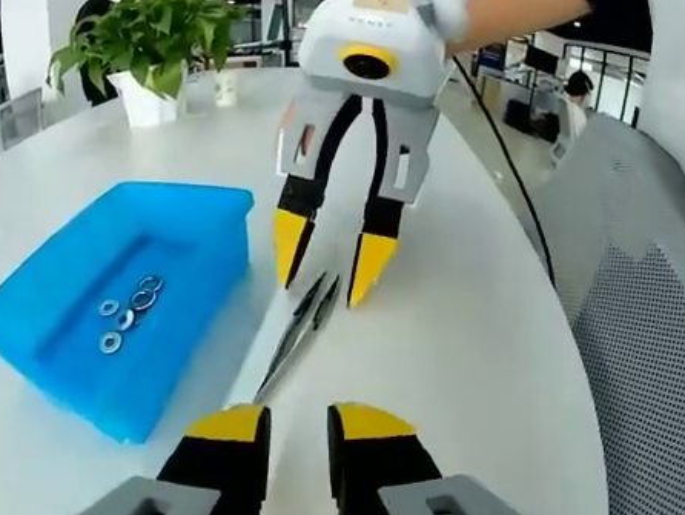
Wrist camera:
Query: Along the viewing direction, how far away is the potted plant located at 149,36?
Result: Roughly 39.1 centimeters.
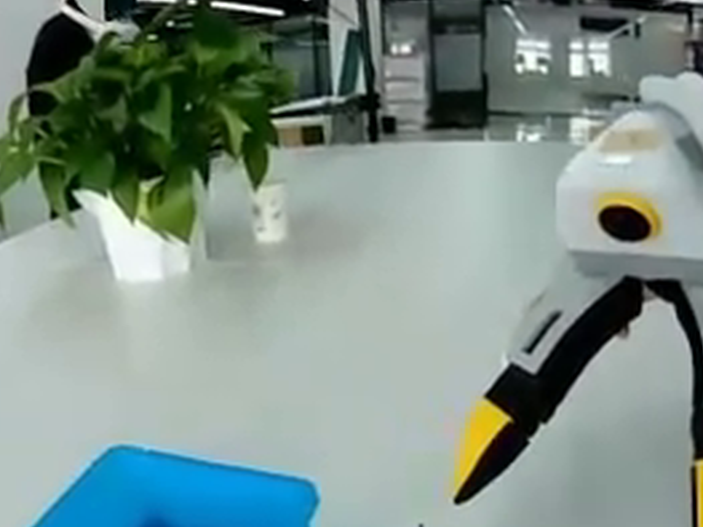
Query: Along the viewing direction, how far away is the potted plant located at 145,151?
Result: Roughly 58.8 centimeters.
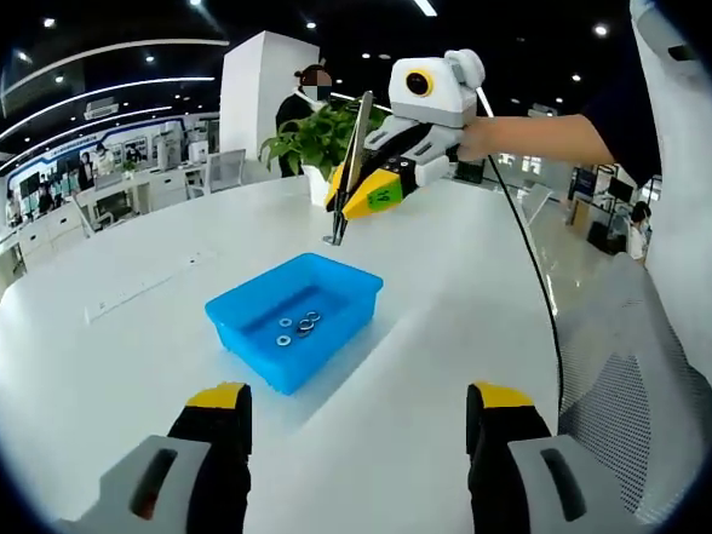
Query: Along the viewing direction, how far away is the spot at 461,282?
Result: Roughly 40.6 centimeters.
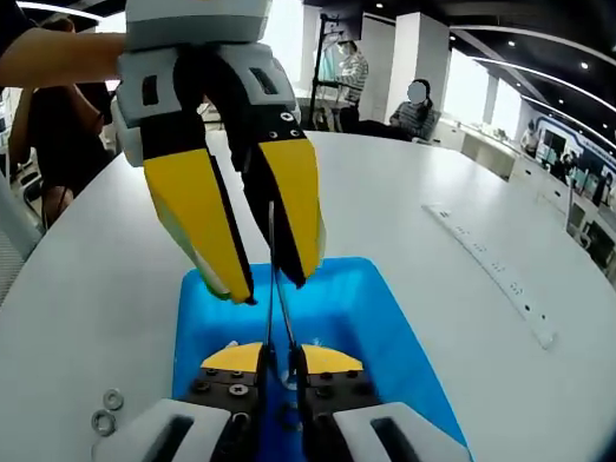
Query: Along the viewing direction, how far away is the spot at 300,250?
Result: Roughly 8.3 centimeters.
